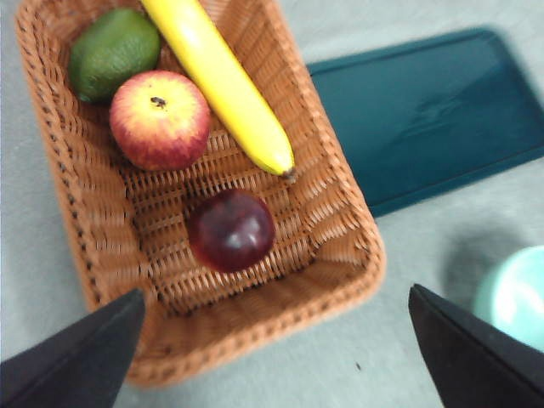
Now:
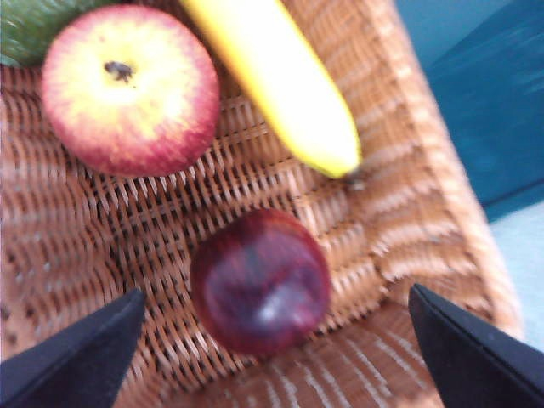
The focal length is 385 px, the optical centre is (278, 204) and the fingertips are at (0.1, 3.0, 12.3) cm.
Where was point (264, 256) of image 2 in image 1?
[235, 204]
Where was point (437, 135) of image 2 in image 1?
[334, 148]
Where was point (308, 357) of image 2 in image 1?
[261, 291]
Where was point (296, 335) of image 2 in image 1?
[252, 252]
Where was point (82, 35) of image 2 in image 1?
[138, 83]
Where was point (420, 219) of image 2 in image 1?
[329, 200]
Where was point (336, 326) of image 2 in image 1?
[280, 276]
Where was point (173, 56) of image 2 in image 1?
[188, 96]
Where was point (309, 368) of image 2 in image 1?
[262, 296]
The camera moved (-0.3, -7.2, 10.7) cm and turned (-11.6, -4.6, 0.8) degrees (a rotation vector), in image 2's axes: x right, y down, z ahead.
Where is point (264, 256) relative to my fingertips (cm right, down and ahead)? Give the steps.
Same point in image 1: (235, 204)
Lens distortion: small
Without the rotation = (235, 204) rotated by (11.6, 4.6, -0.8) degrees = (265, 126)
Parallax in y = 126 − 256 = -130 px
Pixels from centre = 126 − 204 = -78 px
Depth = (focal length × move down − pixels from centre × move ahead) / parallax = (385 × (-7.2) − (-78) × 10.7) / (-130) = (-2772 − (-834.6)) / (-130) = -1937.4 / (-130) = 14.9 cm
Right of the camera = (x − centre x) × depth / focal length = (264 − 278) × 14.9 / 385 = -0.5 cm
Down from the camera = (y − centre y) × depth / focal length = (256 − 204) × 14.9 / 385 = 2.0 cm
Offset = (right, down, depth) − fingertips = (-0.5, 2.0, 14.9) − (0.1, 3.0, 12.3) = (-0.6, -1.0, 2.6) cm
Would closing now pinch that exact spot? no
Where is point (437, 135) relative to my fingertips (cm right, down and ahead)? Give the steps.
Same point in image 1: (334, 148)
Lens distortion: small
Without the rotation = (334, 148) rotated by (11.6, 4.6, -0.8) degrees = (369, 62)
Parallax in y = 62 − 135 = -73 px
Pixels from centre = 62 − 204 = -142 px
Depth = (focal length × move down − pixels from centre × move ahead) / parallax = (385 × (-7.2) − (-142) × 10.7) / (-73) = (-2772 − (-1519.4)) / (-73) = -1252.6 / (-73) = 17.2 cm
Right of the camera = (x − centre x) × depth / focal length = (437 − 278) × 17.2 / 385 = 7.1 cm
Down from the camera = (y − centre y) × depth / focal length = (135 − 204) × 17.2 / 385 = -3.1 cm
Offset = (right, down, depth) − fingertips = (7.1, -3.1, 17.2) − (0.1, 3.0, 12.3) = (7.0, -6.1, 4.9) cm
Would closing now pinch that exact spot? no
